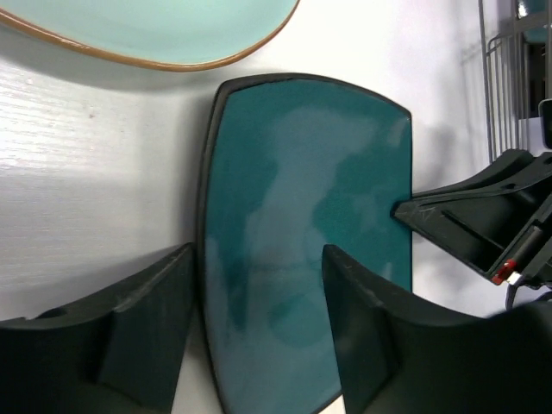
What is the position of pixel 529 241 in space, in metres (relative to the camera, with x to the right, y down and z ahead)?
(0.179, 0.020, 0.231)

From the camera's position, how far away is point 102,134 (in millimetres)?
120

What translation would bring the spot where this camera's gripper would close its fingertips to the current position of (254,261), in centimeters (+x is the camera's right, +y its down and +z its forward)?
(-0.3, 0.6, 0.8)

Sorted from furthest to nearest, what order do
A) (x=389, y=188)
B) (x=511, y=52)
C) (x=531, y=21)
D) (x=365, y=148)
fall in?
(x=511, y=52) → (x=531, y=21) → (x=389, y=188) → (x=365, y=148)

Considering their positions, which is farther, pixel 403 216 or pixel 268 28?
pixel 403 216

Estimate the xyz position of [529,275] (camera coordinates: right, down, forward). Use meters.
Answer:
(0.178, 0.044, 0.231)

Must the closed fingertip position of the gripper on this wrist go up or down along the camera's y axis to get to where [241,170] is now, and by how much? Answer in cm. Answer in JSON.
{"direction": "up", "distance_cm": 3.5}

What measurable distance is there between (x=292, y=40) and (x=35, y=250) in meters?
0.158

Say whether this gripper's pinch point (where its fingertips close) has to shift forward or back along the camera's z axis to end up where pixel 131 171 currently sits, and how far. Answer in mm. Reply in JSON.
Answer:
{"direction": "back", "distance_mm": 21}

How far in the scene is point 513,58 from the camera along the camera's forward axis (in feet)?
1.652

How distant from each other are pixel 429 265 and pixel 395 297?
28.3 cm

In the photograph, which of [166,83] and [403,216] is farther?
[403,216]

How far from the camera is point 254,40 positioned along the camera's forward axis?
0.135 m

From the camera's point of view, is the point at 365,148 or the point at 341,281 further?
the point at 365,148

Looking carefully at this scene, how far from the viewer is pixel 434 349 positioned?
0.049m

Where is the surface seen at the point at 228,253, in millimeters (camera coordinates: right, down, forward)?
(-19, 18, 147)

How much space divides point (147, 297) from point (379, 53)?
24.0 cm

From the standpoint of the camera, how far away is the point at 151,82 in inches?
5.18

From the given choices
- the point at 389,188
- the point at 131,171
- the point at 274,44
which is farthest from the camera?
the point at 389,188

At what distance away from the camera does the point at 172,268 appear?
4.39 inches

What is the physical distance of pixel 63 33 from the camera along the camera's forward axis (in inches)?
3.55

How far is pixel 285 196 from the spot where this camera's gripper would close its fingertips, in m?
0.032

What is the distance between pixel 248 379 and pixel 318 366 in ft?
0.168

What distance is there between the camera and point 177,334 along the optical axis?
115 millimetres

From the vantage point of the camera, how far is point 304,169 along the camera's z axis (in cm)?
17.3

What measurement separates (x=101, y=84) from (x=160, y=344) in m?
0.091
